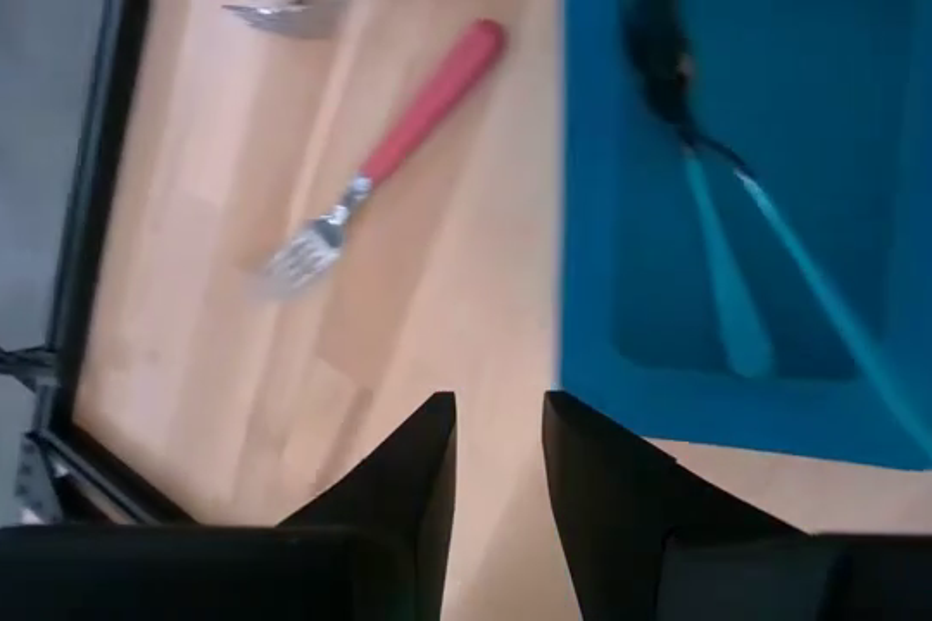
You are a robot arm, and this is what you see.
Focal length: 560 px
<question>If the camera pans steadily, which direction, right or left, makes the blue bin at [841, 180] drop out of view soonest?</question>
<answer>left</answer>
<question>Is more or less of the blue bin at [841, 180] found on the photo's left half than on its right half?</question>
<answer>less</answer>
